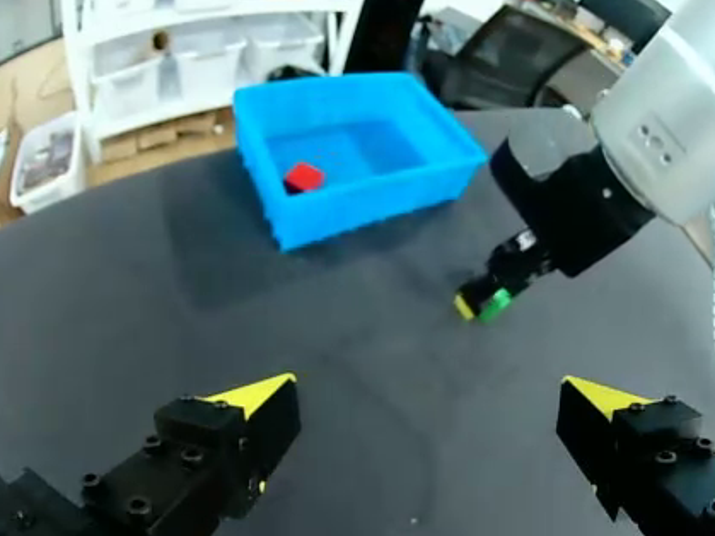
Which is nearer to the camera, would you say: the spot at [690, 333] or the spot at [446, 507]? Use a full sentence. Measured from the camera, the closer of the spot at [690, 333] and the spot at [446, 507] is the spot at [446, 507].
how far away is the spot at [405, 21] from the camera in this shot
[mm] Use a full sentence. The z-distance from the camera to the spot at [405, 21] is 1452 millimeters.
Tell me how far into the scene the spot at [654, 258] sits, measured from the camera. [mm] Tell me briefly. The camera depth at the spot at [654, 258] is 457 millimeters.
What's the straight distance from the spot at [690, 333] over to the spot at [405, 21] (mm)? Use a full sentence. The distance from the spot at [690, 333] to the spot at [405, 21] is 1729 millimeters.
